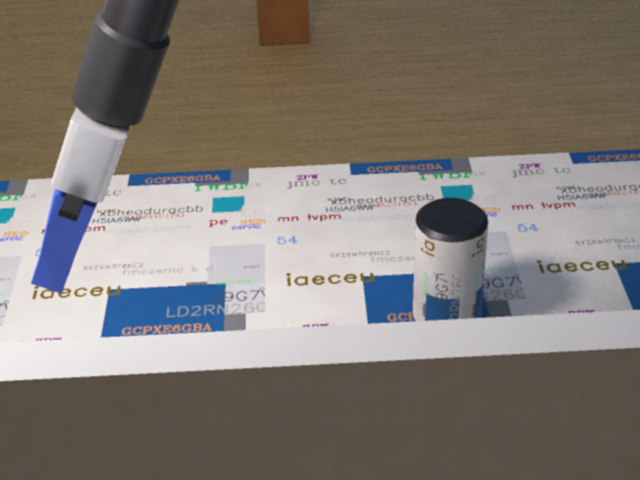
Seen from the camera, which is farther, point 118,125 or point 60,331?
point 60,331

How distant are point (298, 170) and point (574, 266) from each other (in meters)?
0.345

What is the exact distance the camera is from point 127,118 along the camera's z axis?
0.695 metres

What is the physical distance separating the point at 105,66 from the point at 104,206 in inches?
22.24

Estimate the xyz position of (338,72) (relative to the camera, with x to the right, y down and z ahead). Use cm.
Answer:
(4.7, -42.8, 275.1)

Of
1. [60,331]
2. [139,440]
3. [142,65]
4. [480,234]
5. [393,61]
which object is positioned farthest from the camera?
[393,61]

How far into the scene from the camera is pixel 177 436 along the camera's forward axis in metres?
0.403

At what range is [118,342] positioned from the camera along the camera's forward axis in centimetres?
39.6

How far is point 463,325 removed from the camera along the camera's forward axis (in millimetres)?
397

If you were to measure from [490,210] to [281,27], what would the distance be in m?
1.761

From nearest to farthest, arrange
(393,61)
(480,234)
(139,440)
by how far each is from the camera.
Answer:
(139,440), (480,234), (393,61)

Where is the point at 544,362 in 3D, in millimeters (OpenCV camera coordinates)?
(81, 44, 388)

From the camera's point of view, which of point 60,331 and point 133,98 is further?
point 60,331

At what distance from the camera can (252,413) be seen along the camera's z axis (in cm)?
39.7

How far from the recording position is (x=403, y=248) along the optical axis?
1.142 m

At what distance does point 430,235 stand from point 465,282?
0.060m

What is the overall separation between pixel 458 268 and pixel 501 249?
0.568 feet

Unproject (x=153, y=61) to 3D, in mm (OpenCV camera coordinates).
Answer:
(-105, -112, 677)

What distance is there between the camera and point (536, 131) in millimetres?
2498

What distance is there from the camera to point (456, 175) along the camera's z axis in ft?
4.092

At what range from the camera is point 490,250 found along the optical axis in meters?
1.135

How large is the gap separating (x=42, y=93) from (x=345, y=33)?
0.818m
